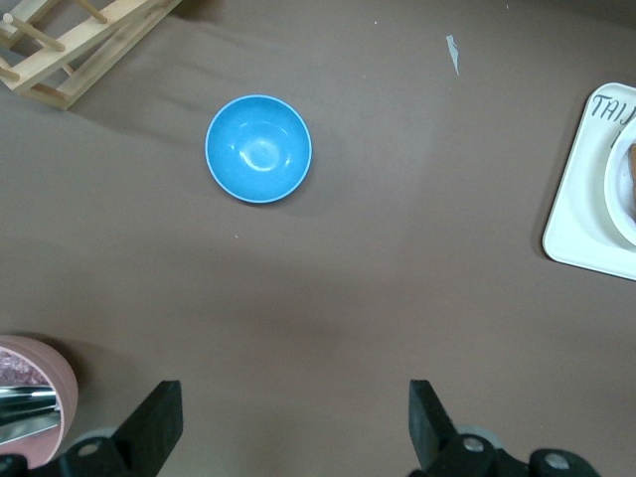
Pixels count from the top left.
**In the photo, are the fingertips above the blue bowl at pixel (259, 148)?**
no

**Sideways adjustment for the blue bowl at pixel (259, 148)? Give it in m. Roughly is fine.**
left: 0.07

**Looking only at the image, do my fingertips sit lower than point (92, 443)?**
no

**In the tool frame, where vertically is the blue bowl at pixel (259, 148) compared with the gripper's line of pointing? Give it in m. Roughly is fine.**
up: 0.16

